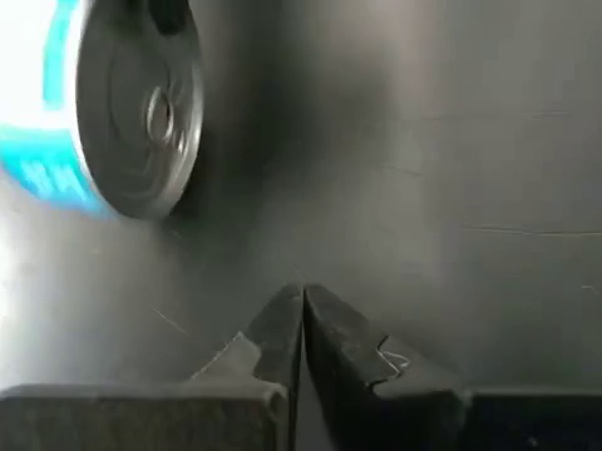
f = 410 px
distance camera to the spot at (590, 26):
162 mm
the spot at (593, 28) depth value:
162 mm
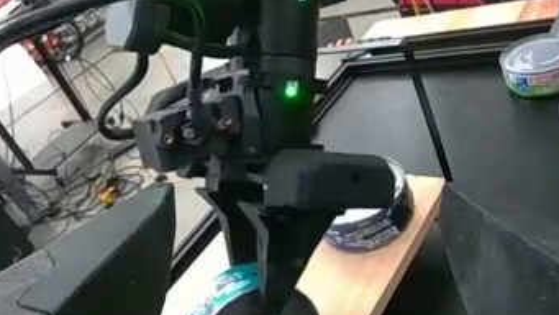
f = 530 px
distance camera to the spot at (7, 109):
3512 mm
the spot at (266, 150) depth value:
317 mm
